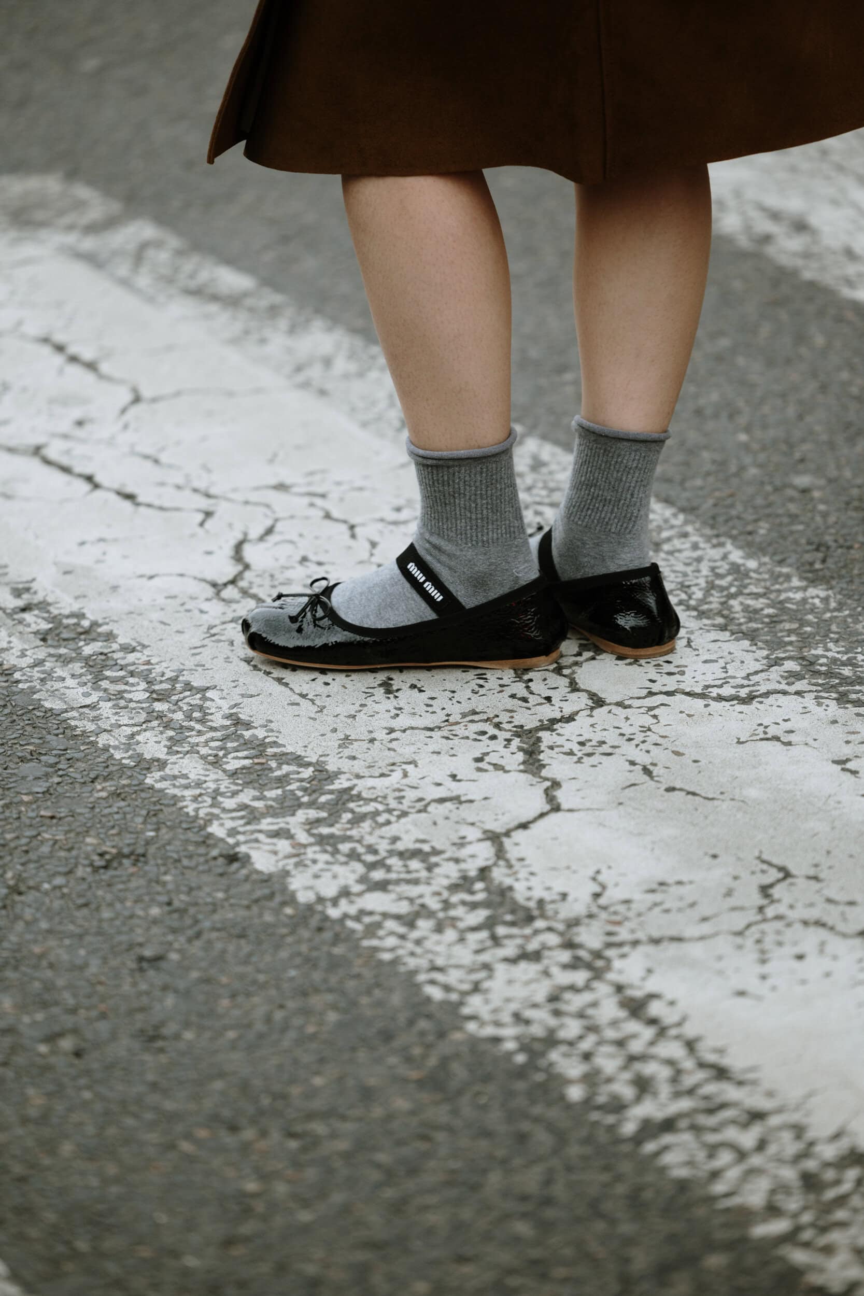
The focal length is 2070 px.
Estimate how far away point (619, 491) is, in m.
1.555
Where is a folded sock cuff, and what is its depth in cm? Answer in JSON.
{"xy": [461, 452], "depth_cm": 150.6}
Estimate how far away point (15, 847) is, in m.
1.386
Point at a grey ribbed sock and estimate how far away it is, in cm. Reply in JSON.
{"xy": [452, 539], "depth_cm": 153.8}
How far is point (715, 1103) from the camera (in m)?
1.194
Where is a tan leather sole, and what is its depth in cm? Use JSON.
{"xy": [392, 664], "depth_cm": 157.1}
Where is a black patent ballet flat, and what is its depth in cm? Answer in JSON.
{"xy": [420, 641], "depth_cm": 155.8}
